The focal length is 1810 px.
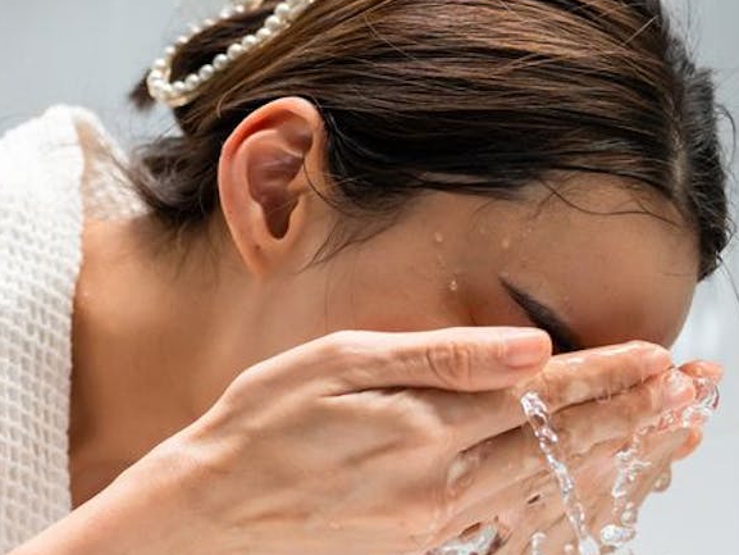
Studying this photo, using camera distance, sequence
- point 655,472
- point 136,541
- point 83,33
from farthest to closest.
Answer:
1. point 83,33
2. point 655,472
3. point 136,541

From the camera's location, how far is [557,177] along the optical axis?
780mm

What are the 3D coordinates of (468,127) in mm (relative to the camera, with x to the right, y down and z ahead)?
(43, -65, 788)

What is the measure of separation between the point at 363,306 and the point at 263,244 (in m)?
0.06

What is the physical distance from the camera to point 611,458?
797mm

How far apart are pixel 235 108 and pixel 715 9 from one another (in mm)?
498

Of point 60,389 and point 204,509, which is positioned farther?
point 60,389

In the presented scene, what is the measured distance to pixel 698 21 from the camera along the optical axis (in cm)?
123

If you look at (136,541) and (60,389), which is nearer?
(136,541)

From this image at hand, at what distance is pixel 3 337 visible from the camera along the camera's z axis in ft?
2.88

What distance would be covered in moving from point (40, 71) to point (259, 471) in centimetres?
87

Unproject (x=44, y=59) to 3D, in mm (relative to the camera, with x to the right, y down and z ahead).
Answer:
(-269, -179, 1503)

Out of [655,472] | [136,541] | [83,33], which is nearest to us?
[136,541]

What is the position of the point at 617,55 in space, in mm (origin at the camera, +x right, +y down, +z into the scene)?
(112, -100, 825)

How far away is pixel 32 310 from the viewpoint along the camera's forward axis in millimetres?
890

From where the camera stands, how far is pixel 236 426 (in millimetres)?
705

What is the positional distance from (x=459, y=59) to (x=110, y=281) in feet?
0.76

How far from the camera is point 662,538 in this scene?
3.83 feet

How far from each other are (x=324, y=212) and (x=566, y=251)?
114 mm

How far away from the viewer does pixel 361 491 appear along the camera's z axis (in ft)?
2.34

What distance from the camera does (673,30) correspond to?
90cm

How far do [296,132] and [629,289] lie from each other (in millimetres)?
168
